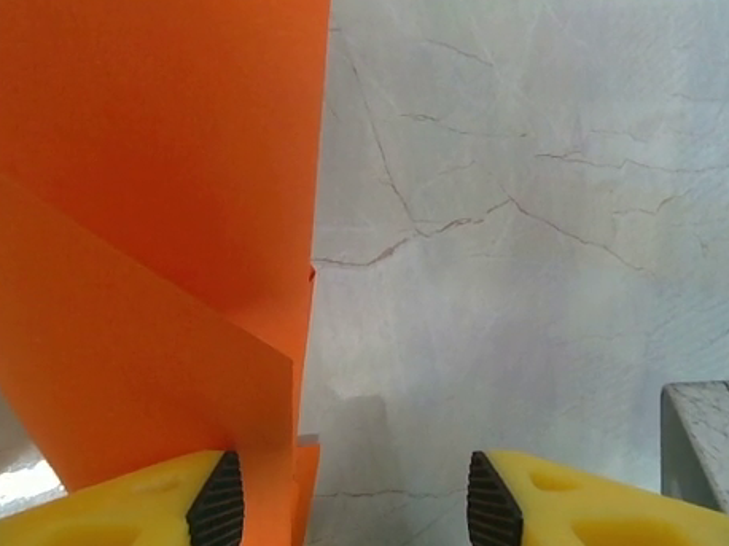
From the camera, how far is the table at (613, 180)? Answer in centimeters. 20.4 cm.
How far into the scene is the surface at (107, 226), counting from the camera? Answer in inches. I'd estimate 3.9 in.
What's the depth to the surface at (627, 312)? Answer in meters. Around 0.231 m.
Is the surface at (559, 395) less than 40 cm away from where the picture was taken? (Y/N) Y
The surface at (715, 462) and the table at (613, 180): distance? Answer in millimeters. The distance is about 129 mm.
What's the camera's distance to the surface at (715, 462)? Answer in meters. The depth is 0.093 m.
